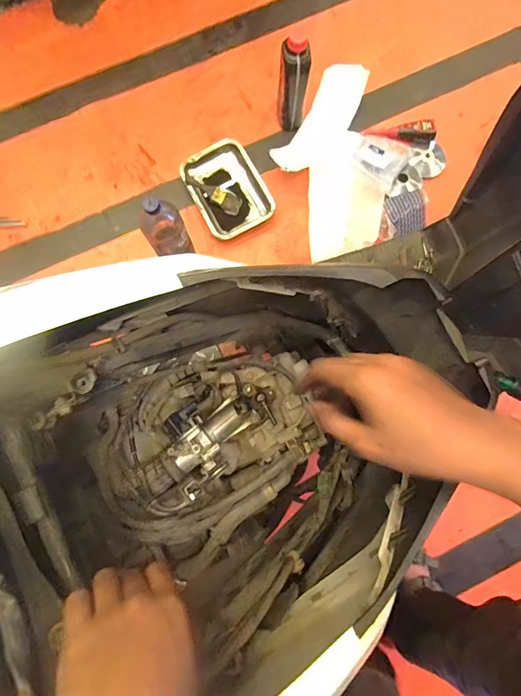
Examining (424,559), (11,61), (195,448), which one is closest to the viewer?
(195,448)

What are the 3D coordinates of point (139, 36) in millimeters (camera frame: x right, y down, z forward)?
(-399, -1022, 1194)

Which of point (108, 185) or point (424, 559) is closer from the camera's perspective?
point (424, 559)

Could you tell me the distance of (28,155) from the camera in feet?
3.357

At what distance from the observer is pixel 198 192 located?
3.271 feet

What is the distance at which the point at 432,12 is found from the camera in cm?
120.0

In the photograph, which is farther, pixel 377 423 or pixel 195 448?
pixel 195 448

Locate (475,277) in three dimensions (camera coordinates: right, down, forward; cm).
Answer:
(32.8, -10.7, 55.5)

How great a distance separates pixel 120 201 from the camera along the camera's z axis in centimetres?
104.1

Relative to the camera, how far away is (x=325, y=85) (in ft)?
3.390

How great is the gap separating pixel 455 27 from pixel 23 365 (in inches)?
65.22

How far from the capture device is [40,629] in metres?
0.260

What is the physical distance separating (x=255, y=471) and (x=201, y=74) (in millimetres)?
1180

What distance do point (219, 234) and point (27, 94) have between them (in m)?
0.825

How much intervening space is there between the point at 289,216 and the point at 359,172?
0.747ft

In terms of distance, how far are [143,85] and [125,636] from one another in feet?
4.366

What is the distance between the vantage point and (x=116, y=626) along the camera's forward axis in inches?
9.03

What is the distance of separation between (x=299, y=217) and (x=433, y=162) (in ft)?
1.434

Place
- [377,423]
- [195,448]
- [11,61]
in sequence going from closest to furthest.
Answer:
[377,423], [195,448], [11,61]

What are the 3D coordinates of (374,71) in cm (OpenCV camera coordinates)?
(38.1, -92.5, 121.5)

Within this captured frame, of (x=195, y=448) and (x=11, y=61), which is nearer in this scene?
(x=195, y=448)

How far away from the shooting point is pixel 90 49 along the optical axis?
1.175 m

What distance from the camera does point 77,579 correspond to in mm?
302
